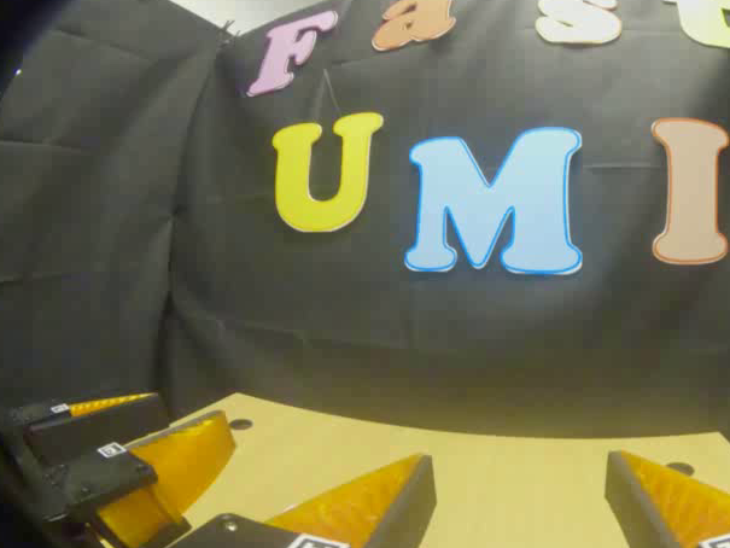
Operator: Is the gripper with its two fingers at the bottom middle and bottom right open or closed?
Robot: It's open.
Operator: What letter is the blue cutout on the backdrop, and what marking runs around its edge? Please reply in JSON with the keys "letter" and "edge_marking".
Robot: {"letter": "M", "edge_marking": "darker blue outline"}
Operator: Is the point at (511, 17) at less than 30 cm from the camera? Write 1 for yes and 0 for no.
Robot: 0
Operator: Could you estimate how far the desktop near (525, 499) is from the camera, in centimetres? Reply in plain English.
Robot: The estimated depth of the desktop near (525, 499) from the camera is 38.8 cm.
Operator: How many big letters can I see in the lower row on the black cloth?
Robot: There are three letters in the lower row.
